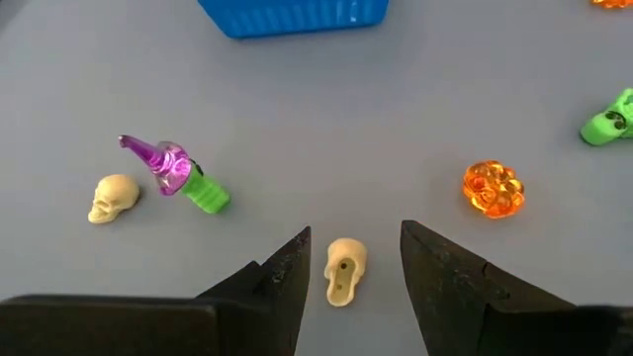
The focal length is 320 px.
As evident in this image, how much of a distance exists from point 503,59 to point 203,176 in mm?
151

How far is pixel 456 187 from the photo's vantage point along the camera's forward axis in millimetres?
134

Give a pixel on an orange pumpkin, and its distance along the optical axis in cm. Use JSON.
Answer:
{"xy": [494, 188], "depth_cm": 12.3}

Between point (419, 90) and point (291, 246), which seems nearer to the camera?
point (291, 246)

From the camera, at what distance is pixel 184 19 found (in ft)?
0.648

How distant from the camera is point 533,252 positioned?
120 millimetres

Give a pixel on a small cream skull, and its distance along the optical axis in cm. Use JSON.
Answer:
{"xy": [345, 269], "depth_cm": 12.4}

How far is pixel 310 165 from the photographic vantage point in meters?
0.146

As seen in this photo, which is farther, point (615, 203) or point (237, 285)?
point (615, 203)

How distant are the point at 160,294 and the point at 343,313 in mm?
75

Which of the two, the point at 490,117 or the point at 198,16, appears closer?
the point at 490,117

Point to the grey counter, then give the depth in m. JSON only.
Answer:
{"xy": [396, 119], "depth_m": 0.151}

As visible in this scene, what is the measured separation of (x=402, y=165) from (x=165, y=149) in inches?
3.73

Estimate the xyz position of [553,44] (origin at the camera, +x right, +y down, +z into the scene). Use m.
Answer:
(0.116, -0.067, 0.157)

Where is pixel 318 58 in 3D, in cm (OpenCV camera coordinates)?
(0.0, -6.5, 17.1)

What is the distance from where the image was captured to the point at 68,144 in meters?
0.168

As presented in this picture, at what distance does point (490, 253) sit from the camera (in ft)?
0.400

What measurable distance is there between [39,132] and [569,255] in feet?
0.850

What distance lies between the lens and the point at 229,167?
5.93 inches

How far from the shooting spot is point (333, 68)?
167 millimetres
